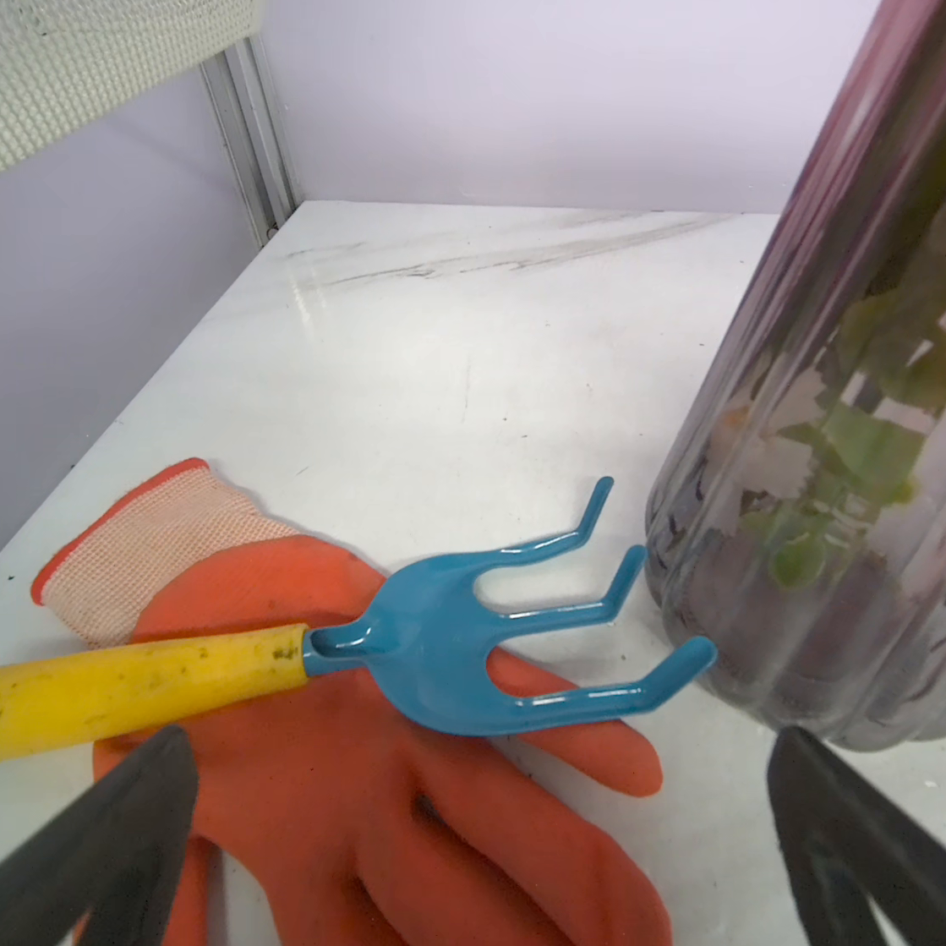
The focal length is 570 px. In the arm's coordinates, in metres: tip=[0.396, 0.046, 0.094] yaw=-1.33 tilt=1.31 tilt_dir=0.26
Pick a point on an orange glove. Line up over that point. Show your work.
Orange glove: at (404, 844)
Going straight down, the gripper lands at: (507, 861)
Offset right in the picture ≈ -0.025 m
Offset up in the picture ≈ 0.003 m
Picture right, in the arm's axes = (cos(yaw), sin(yaw)) = (cos(-1.33), sin(-1.33)) = (0.238, -0.971)
Picture up, in the arm's axes = (-sin(yaw), cos(yaw)) = (0.971, 0.238)
Move = offset right * picture right + offset up * picture up = -0.025 * (0.238, -0.971) + 0.003 * (0.971, 0.238) = (-0.003, 0.025) m
Target = tip + move = (0.396, 0.046) + (-0.003, 0.025) = (0.393, 0.071) m
Distance to move = sqrt((-0.003)^2 + 0.025^2) = 0.025 m
Lined up before moving (within 0.02 m)? 0.025 >= 0.02, so no
